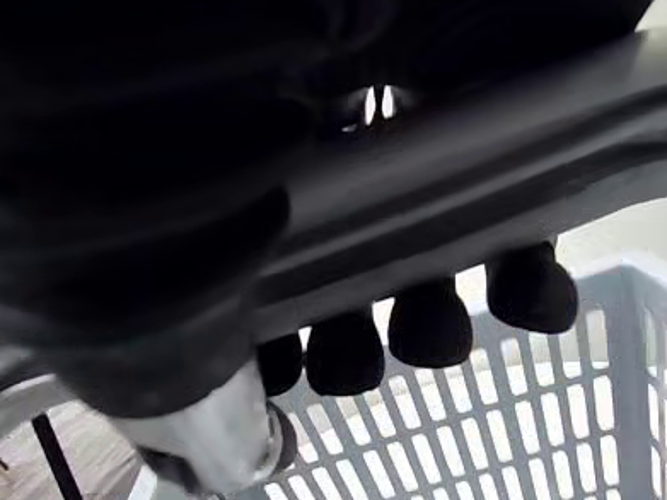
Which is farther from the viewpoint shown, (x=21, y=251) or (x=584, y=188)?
(x=584, y=188)

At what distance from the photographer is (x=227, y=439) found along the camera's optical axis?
0.072 m

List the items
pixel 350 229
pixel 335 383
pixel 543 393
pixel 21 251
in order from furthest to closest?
pixel 543 393 > pixel 335 383 > pixel 350 229 > pixel 21 251

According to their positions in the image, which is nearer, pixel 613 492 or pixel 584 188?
pixel 584 188

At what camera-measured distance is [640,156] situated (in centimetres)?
7.3

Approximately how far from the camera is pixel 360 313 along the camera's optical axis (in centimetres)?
11.5

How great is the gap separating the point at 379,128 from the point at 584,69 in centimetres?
2.6

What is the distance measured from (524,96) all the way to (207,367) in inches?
2.08

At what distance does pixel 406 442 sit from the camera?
0.293 m

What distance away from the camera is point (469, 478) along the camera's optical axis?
0.300 m

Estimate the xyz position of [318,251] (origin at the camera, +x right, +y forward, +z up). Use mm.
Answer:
(-2, 73, 0)

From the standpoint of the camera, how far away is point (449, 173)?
0.229 ft

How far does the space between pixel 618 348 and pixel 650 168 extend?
0.225 meters

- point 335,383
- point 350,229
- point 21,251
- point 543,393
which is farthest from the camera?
point 543,393

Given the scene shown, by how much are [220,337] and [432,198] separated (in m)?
0.034

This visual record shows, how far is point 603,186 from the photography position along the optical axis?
7.5 cm

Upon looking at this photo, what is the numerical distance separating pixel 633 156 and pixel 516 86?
0.020 meters

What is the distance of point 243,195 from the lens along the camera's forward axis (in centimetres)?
5.8

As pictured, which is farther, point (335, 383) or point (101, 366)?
point (335, 383)

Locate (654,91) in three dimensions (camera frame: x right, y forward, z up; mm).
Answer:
(40, 68, 20)

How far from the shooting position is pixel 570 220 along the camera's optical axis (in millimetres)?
78

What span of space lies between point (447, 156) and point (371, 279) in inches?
0.84

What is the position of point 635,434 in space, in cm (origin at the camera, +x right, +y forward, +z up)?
(16.9, 27.5, -10.3)
